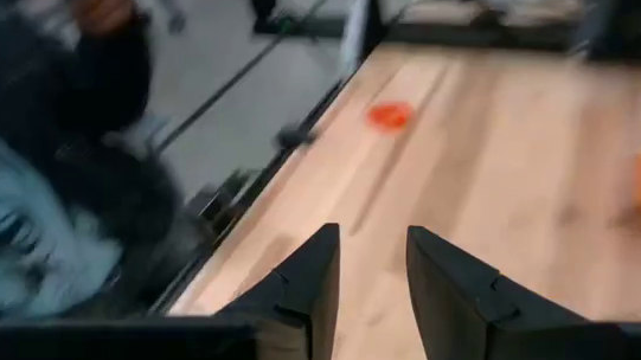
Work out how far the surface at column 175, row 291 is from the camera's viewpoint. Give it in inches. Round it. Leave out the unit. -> 16
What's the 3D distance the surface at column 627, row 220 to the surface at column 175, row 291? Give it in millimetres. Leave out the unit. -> 447
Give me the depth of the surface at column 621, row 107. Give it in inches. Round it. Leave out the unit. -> 17
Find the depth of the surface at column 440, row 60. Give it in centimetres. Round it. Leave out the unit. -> 59
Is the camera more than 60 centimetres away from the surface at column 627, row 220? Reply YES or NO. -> NO
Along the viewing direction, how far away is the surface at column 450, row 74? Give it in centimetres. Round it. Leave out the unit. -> 57
